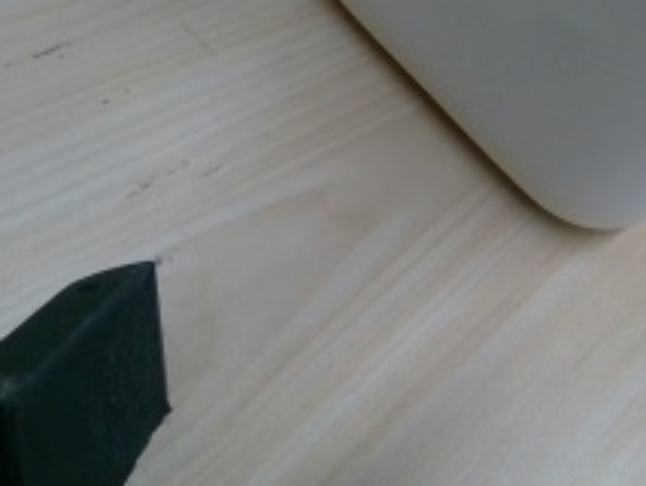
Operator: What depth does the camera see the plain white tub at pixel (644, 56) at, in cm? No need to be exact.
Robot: 16
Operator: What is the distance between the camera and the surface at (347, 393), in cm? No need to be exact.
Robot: 17
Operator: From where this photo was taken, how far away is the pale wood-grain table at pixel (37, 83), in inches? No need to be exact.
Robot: 8
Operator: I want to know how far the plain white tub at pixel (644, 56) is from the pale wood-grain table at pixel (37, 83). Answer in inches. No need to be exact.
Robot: 7
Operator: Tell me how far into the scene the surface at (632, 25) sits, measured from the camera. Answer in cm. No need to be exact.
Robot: 16
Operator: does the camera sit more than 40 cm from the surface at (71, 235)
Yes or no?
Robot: No
